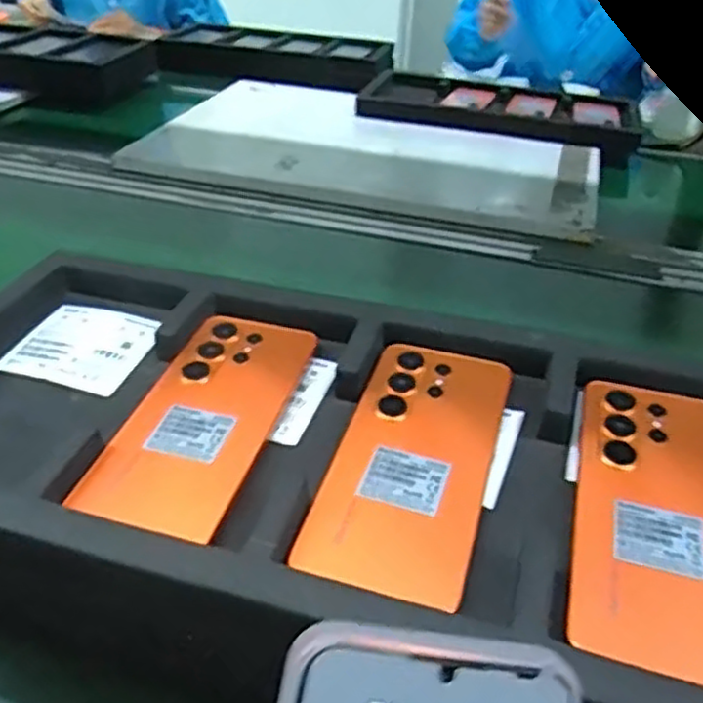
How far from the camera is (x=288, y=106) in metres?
1.294

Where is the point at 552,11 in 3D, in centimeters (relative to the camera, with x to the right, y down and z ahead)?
(43.3, -73.4, 153.2)

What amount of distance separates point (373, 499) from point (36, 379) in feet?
0.733

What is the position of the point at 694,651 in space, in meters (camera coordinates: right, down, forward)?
(0.137, 0.120, 0.283)

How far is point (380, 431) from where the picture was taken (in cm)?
38.1

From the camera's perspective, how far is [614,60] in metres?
1.520

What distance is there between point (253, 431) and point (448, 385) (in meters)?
0.114

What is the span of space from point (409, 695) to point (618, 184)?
110.7 cm

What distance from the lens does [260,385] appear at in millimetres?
410

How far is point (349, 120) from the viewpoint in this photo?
1.246 metres

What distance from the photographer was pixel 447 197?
3.197ft

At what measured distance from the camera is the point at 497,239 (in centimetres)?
90.5

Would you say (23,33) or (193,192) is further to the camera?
(23,33)

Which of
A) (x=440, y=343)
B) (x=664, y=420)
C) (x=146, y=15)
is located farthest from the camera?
(x=146, y=15)

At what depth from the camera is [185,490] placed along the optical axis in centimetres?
35.1

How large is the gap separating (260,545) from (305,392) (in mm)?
129

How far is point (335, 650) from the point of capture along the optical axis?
18.3cm

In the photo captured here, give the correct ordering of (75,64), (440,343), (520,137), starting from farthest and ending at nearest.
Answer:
(75,64) > (520,137) > (440,343)

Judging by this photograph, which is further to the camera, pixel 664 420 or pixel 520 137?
pixel 520 137

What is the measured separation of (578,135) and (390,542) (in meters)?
1.001

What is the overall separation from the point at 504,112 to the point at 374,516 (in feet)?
3.324

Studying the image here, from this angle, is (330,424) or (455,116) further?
(455,116)

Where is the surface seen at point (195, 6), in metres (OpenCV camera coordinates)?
(-0.410, -0.908, 1.868)
